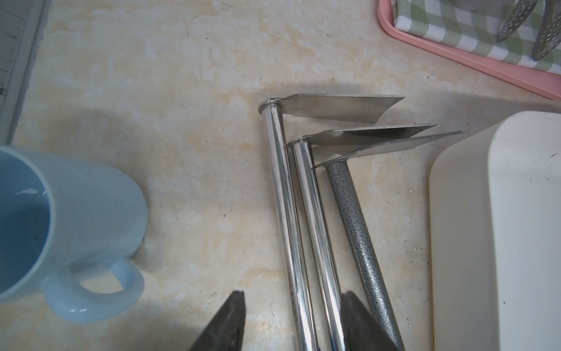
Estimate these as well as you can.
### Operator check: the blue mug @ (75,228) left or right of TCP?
I'd say left.

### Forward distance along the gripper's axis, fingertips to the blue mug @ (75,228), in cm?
3.7 cm forward.

